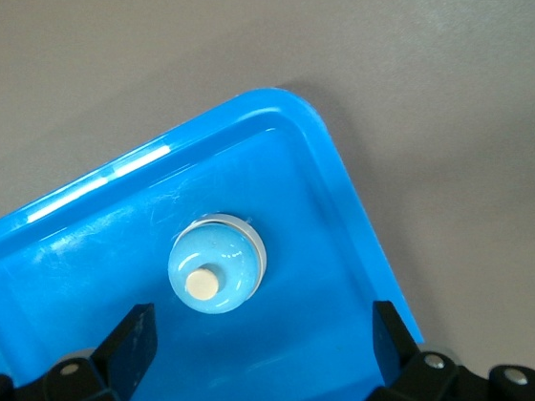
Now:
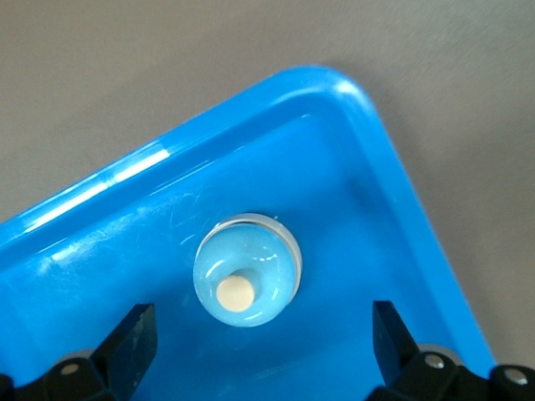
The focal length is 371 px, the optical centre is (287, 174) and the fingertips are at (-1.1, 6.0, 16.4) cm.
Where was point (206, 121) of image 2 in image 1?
[182, 133]
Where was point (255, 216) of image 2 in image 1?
[225, 217]
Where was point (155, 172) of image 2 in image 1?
[139, 175]
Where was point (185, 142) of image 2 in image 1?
[165, 150]
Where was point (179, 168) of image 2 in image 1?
[159, 172]
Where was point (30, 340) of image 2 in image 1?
[26, 322]
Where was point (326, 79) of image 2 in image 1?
[285, 101]
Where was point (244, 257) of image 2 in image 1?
[212, 253]
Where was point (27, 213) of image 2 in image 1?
[24, 209]
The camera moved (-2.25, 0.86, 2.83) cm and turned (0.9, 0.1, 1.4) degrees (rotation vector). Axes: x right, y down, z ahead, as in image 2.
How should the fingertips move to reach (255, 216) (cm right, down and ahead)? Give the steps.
In image 1: (225, 217)
Lens distortion: small
Corrected for the turn = (225, 217) rotated by (-0.9, -0.1, -1.4) degrees = (225, 224)
Shift in x = 225 - 255 = -30 px
Pixels from centre = 225 - 287 = -62 px
Depth = (focal length · move right - pixels from centre · move ahead) / shift = (371 · (-2.25) - (-62) · 2.83) / (-30) = (-834.75 - (-175.46)) / (-30) = -659.29 / (-30) = 22.0 cm
Right of the camera = (x - centre x) · depth / focal length = (255 - 287) · 22.0 / 371 = -1.9 cm
Down from the camera = (y - centre y) · depth / focal length = (216 - 174) · 22.0 / 371 = 2.5 cm
Offset = (right, down, depth) - fingertips = (-1.9, 2.5, 22.0) - (-1.1, 6.0, 16.4) = (-0.8, -3.5, 5.6) cm
Between the fingers? no
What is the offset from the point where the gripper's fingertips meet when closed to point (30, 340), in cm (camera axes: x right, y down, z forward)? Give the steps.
In image 1: (26, 322)
Lens distortion: small
Corrected for the turn = (26, 322) rotated by (-0.9, -0.1, -1.4) degrees = (27, 335)
Shift in y = 335 - 340 = -5 px, too small to triangulate
Estimated depth ≈ 25.4 cm
Right of the camera ≈ -17.9 cm
Down from the camera ≈ 11.5 cm
Offset = (right, down, depth) - fingertips = (-17.9, 11.5, 25.4) - (-1.1, 6.0, 16.4) = (-16.8, 5.5, 9.0) cm
Between the fingers? no
